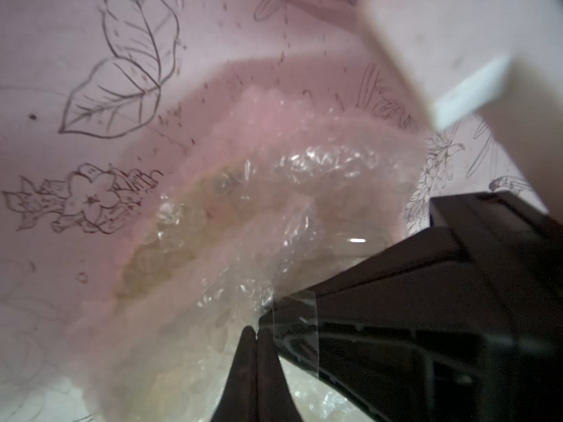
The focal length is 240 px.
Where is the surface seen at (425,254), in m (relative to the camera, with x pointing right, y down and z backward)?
(0.048, 0.013, -0.085)

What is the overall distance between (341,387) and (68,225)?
0.12 metres

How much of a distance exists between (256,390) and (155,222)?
0.07 m

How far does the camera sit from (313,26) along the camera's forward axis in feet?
0.41

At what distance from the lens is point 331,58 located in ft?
0.44

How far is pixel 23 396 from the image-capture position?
0.09m

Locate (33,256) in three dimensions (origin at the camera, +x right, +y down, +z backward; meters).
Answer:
(-0.096, 0.016, -0.082)

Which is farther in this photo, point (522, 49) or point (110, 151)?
point (110, 151)

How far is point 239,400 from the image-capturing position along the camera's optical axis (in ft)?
0.20

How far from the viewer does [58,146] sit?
82mm

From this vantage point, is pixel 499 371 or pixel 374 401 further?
pixel 374 401

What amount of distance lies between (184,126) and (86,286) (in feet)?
0.25

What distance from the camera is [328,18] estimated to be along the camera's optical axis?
13.0 centimetres

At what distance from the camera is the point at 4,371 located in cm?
8.2

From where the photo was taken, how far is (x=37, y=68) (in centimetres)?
7.6

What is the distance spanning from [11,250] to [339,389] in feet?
0.45

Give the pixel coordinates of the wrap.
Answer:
[164,256]

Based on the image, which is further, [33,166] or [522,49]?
[33,166]
